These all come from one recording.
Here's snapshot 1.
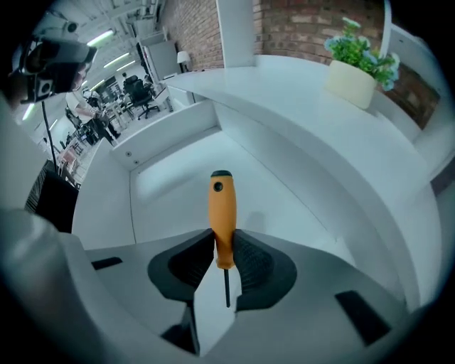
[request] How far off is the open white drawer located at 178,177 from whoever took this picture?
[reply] approximately 21.6 centimetres
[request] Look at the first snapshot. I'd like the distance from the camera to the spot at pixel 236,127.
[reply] approximately 21.8 centimetres
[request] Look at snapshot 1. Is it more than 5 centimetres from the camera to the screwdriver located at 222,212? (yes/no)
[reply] yes
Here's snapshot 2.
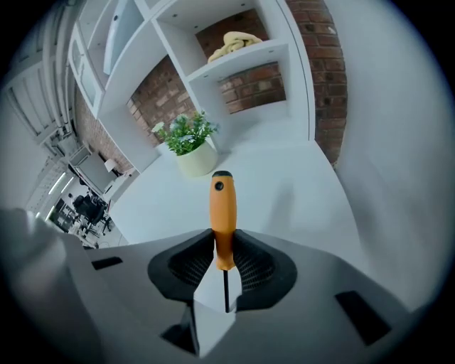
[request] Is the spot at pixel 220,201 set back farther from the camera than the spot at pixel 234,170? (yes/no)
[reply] no
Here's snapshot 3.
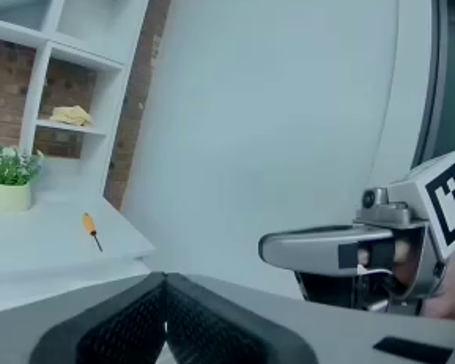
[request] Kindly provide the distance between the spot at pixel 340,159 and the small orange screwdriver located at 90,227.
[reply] approximately 73.4 centimetres
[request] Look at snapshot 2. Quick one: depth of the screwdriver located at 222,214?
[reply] approximately 9.9 centimetres
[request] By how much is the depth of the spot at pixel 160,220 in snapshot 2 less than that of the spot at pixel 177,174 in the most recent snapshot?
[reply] 81.2 centimetres
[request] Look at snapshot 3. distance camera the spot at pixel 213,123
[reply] approximately 94.3 centimetres
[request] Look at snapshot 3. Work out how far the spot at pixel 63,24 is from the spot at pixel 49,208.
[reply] approximately 71.8 centimetres
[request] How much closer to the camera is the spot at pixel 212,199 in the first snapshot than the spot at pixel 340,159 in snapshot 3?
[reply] 57.5 centimetres
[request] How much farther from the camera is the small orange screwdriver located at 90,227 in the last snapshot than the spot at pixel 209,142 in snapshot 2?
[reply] 25.0 centimetres
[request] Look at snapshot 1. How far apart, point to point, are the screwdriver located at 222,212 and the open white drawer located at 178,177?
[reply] approximately 15.0 centimetres
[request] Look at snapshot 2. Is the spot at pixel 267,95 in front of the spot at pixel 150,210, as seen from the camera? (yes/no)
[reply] no
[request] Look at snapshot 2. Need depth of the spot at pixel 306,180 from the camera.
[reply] approximately 17.2 centimetres
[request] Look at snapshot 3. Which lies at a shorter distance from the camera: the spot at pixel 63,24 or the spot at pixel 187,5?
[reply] the spot at pixel 63,24
